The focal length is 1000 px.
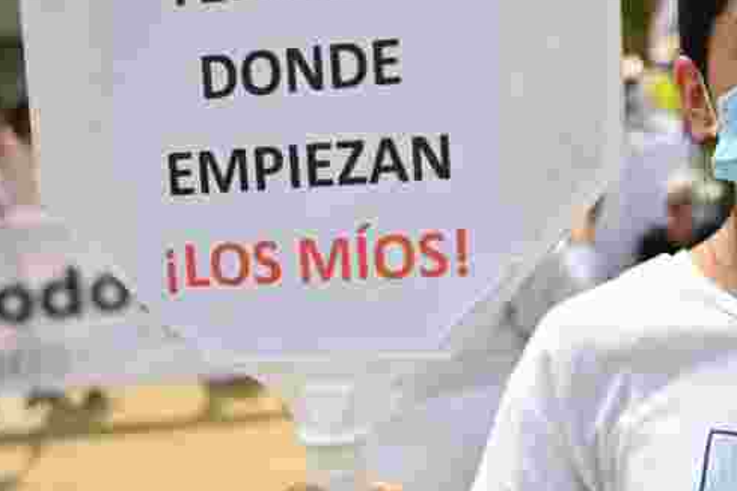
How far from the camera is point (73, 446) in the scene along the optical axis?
5.46 meters

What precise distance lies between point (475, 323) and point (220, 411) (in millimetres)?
5104

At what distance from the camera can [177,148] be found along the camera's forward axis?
894 millimetres

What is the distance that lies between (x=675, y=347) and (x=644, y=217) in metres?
3.38

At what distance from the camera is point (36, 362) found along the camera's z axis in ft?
18.8

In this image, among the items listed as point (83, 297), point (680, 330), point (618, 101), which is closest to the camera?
point (618, 101)

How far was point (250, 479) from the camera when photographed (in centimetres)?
460

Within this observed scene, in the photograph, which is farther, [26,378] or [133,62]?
[26,378]

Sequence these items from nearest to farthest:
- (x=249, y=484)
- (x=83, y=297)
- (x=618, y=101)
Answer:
(x=618, y=101) < (x=249, y=484) < (x=83, y=297)

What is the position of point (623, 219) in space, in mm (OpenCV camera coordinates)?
(923, -95, 3566)

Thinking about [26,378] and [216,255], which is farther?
[26,378]

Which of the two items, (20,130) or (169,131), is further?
(20,130)

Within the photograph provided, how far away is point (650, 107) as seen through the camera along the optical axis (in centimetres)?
832

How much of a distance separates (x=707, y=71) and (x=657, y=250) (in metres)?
3.08

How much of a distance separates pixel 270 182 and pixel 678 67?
0.48 m

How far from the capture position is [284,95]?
86 cm

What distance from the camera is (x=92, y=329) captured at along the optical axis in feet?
18.6

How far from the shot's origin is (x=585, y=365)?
99 cm

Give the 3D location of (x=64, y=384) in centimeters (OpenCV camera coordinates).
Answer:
(-167, 76, 572)

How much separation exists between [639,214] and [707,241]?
10.5 feet

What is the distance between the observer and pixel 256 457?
489cm

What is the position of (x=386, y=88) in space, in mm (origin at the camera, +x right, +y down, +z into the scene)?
(16, -131, 834)

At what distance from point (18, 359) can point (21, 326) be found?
7.3 inches
